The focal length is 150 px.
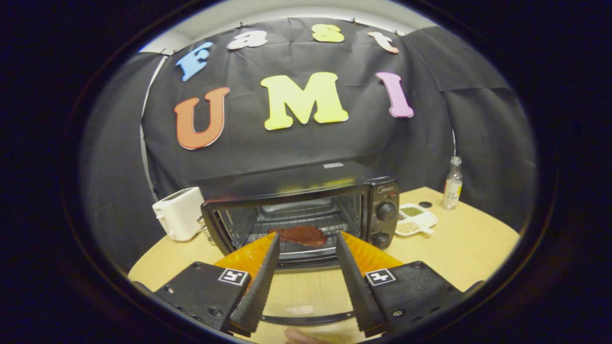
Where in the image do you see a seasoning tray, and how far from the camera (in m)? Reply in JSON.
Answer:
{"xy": [417, 219], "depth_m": 0.342}

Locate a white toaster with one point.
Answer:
[180, 212]

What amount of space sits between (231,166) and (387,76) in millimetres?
910

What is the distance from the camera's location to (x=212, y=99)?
0.512 meters

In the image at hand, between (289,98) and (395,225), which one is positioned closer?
(395,225)

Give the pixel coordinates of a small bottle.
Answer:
(453,184)

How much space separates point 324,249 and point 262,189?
7.14 inches

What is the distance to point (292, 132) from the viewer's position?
1.933 feet

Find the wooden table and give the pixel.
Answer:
[459, 249]

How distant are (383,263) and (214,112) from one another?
2.479ft

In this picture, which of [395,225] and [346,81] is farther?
[346,81]

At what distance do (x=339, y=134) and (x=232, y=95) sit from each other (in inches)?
20.44

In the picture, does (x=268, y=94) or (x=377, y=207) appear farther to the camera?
(x=268, y=94)

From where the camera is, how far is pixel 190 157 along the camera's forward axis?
534 millimetres

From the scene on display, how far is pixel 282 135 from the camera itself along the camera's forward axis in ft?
1.927

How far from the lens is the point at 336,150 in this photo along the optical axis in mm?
609

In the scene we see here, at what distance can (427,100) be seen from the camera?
0.588 metres

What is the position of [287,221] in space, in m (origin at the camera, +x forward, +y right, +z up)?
(0.409, -0.063, -0.150)

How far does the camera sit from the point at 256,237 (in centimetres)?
32.3

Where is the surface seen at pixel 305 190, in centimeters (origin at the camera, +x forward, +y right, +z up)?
(23.0, -0.8, -2.6)

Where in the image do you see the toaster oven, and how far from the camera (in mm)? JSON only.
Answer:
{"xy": [306, 210], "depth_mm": 446}

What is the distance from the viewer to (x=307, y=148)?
1.972 ft

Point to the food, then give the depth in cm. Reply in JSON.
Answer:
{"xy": [302, 234], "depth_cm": 30.3}
